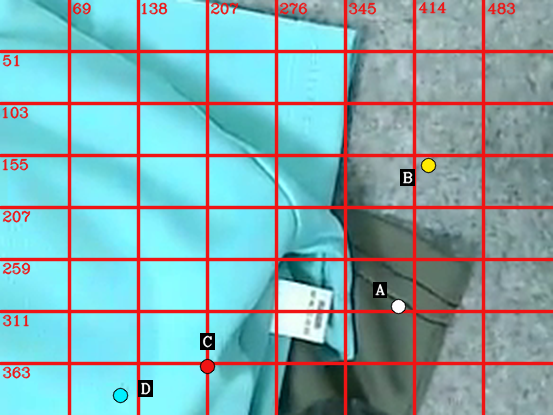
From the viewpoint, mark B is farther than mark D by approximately 3.3 centimeters.
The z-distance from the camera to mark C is 18.4 centimeters.
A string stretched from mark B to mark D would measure 9.4 centimeters.
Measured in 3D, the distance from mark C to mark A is 5.4 centimeters.
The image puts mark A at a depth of 21.1 centimeters.
